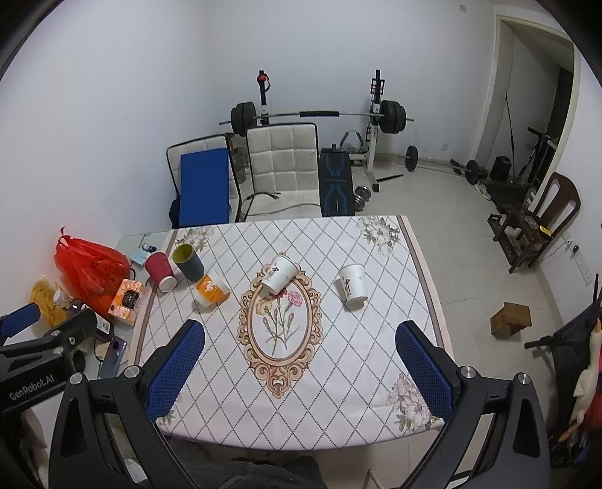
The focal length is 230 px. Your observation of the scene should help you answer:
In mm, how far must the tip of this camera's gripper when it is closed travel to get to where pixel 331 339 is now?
453

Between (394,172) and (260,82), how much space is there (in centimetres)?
166.6

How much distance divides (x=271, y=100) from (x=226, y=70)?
552 millimetres

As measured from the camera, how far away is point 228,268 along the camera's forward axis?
27.17 inches

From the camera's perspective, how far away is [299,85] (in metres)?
1.75

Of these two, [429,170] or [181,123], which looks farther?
[429,170]

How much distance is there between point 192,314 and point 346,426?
50.1cm

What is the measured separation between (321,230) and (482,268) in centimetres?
160.7

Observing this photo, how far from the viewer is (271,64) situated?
156.9cm

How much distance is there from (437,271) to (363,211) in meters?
0.80

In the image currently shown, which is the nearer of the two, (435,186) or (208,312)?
(208,312)

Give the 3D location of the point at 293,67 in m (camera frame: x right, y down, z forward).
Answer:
(-0.054, -1.701, 1.600)

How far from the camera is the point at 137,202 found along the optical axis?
94.6cm

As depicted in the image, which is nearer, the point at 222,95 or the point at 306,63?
the point at 306,63

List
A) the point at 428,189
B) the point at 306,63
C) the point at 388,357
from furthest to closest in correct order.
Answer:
the point at 428,189 > the point at 306,63 > the point at 388,357

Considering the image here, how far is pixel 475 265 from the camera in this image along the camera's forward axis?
1.50 m

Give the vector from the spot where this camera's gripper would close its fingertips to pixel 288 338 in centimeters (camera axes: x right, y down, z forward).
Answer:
(-2.8, 17.2, 41.9)

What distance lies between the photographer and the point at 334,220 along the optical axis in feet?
2.60

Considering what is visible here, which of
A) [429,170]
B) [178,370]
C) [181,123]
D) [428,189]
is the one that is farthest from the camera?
[429,170]

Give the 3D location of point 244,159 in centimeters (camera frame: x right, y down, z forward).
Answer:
(-55.1, -94.8, 213.5)

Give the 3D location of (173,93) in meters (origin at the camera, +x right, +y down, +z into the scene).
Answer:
(-0.827, -1.058, 1.078)

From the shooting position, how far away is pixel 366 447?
1.200ft

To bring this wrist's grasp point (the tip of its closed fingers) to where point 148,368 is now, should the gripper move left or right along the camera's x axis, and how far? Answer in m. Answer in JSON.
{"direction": "left", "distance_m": 0.058}

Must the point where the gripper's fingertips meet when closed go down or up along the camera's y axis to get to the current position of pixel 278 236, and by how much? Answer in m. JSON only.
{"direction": "up", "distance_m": 0.096}

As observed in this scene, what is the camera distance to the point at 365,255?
0.69 metres

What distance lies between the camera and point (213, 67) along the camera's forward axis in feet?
4.98

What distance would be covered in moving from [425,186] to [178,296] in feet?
8.05
